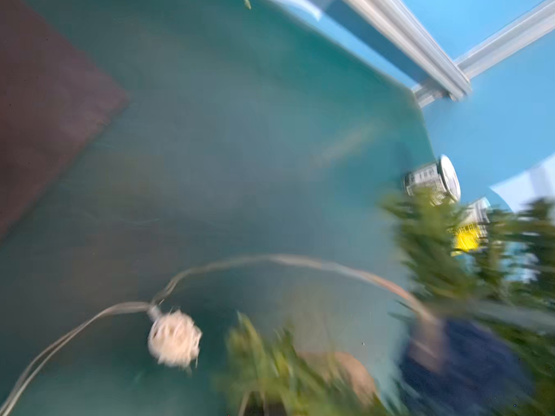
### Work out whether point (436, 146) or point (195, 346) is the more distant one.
Point (436, 146)

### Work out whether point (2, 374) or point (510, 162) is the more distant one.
Point (510, 162)

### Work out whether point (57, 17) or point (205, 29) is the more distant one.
Point (205, 29)

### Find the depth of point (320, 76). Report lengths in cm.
38.1 cm

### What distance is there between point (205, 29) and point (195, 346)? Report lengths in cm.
25.1 cm

